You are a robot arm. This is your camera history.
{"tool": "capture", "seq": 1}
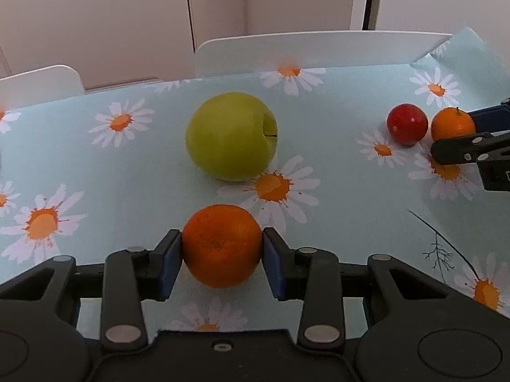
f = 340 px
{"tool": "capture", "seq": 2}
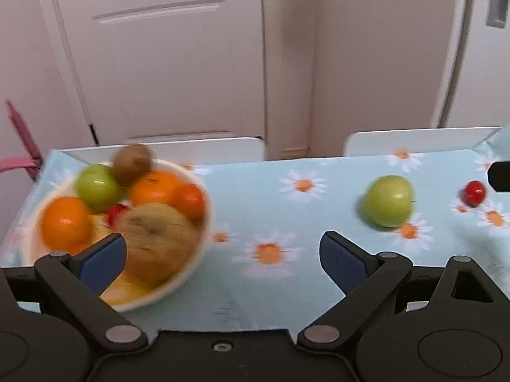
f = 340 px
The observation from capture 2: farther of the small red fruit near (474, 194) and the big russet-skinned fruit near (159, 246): the small red fruit
